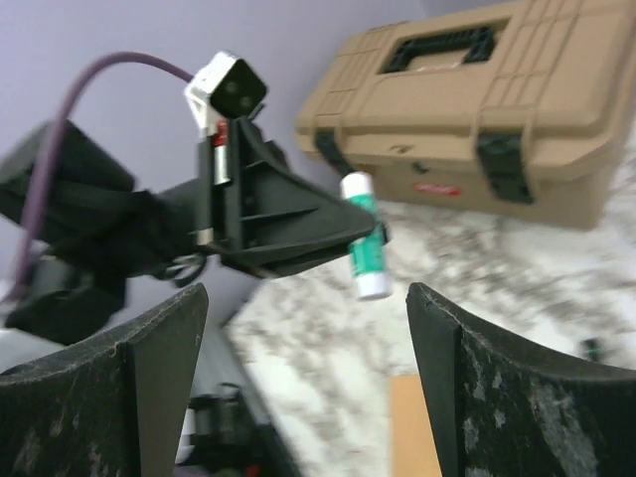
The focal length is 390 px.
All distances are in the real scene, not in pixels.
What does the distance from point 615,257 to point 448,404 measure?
1.635ft

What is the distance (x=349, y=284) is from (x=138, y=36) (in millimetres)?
492

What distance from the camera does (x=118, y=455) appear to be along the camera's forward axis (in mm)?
84

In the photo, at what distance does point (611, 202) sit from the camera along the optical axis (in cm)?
50.9

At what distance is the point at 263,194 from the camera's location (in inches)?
9.84

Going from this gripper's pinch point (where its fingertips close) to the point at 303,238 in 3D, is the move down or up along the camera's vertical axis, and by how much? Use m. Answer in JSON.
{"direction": "up", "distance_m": 0.021}

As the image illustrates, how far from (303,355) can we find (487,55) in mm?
514

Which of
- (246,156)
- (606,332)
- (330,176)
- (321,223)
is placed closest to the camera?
(321,223)

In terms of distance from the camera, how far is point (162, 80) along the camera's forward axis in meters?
0.58

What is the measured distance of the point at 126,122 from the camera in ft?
1.90

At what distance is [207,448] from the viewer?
50.8cm

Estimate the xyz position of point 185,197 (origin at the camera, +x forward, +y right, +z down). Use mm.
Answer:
(265, -93, -30)

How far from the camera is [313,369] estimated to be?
63.1 cm

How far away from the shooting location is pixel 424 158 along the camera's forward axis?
1.593 feet

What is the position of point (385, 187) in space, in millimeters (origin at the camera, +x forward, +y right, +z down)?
(666, 109, -92)

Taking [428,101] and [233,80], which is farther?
[428,101]

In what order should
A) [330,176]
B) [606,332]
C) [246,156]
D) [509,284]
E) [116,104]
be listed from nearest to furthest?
[246,156] → [606,332] → [509,284] → [116,104] → [330,176]

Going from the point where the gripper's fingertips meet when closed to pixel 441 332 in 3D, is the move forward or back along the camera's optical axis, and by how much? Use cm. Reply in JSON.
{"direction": "back", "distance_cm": 4.5}

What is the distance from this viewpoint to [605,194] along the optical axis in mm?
473

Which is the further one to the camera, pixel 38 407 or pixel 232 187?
pixel 232 187

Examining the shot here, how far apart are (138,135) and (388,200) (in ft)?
1.42

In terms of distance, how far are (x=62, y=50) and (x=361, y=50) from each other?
42.6 cm

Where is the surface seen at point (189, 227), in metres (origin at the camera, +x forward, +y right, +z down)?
(0.264, -0.089, -0.010)

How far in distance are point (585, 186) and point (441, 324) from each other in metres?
0.41

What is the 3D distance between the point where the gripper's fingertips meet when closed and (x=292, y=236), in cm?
8.8

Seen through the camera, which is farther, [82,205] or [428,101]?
[428,101]

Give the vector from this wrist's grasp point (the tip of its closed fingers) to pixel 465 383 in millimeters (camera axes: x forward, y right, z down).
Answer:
(-61, 39, 13)
